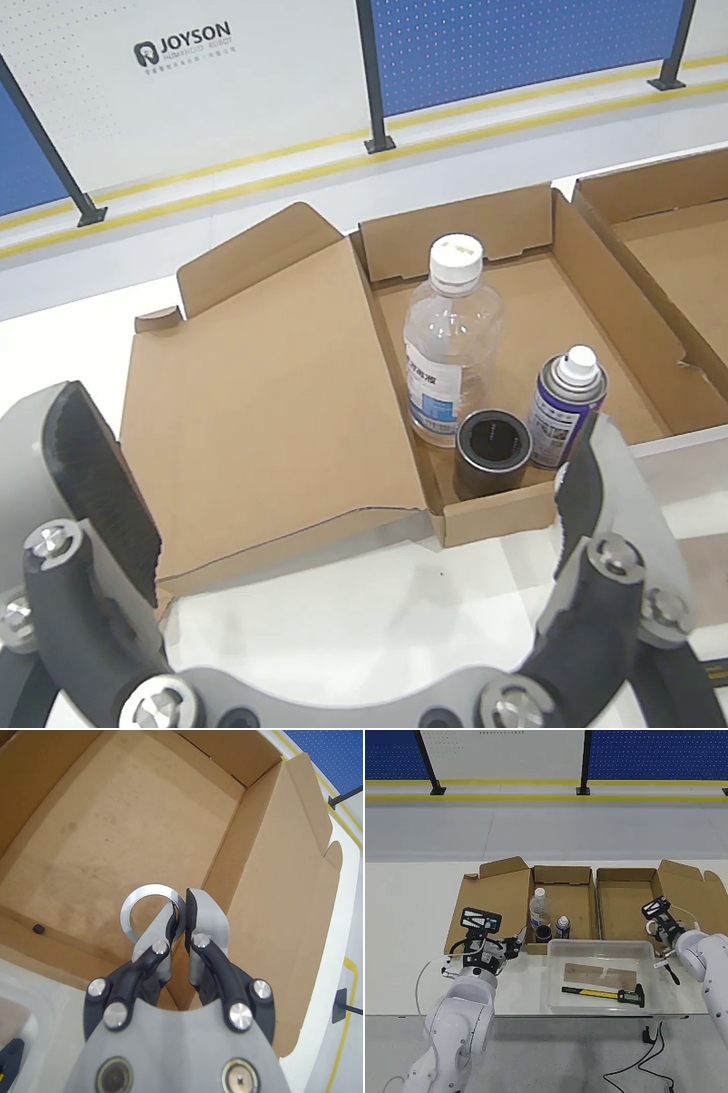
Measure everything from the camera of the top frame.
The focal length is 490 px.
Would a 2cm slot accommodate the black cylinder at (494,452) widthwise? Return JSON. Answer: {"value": false}
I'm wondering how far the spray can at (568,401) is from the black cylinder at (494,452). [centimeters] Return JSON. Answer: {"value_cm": 6.2}
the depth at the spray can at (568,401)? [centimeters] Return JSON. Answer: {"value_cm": 31.2}
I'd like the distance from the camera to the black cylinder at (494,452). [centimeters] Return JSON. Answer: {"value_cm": 34.4}
